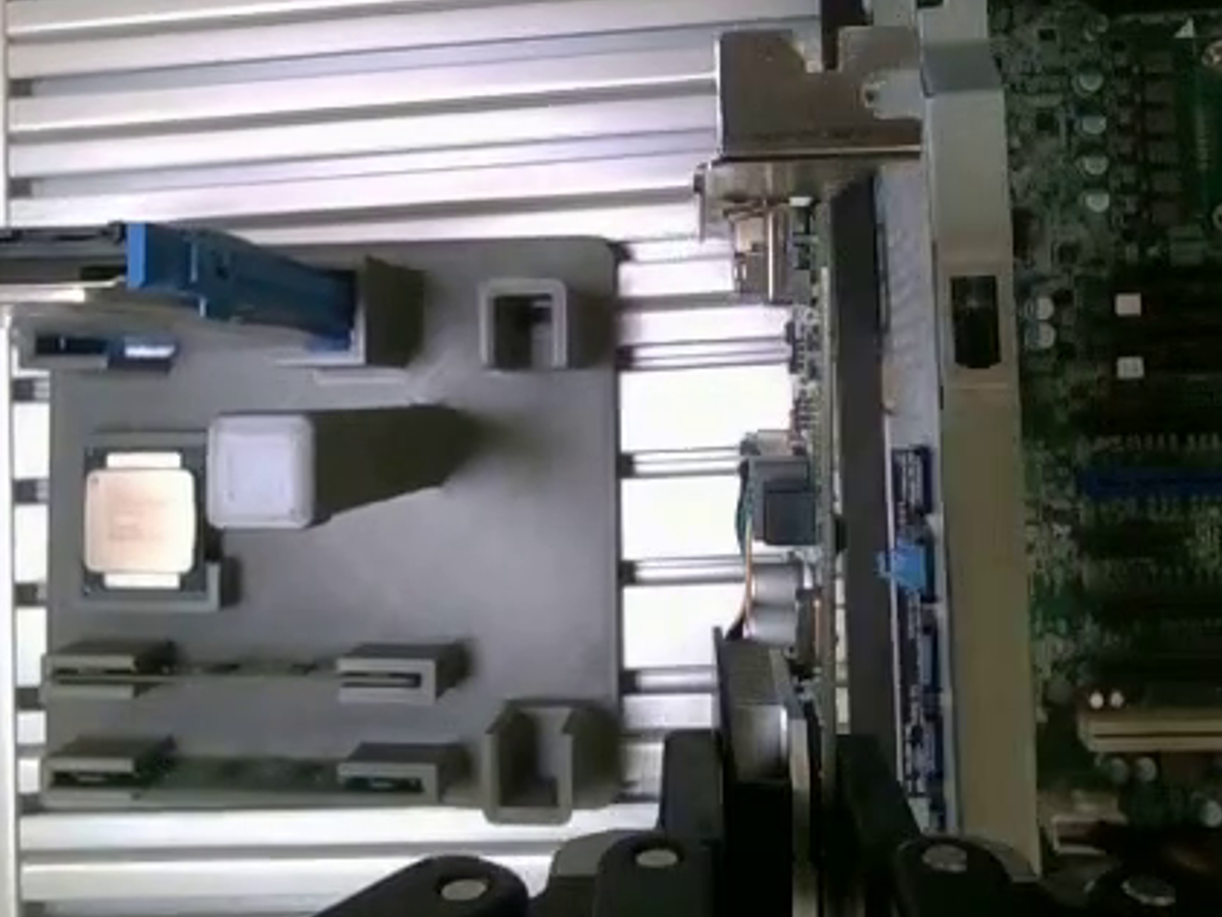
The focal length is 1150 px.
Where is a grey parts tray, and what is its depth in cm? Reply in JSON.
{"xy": [413, 651], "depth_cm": 40.2}
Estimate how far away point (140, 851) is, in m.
0.43
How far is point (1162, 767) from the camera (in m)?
0.38
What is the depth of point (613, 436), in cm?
41.5
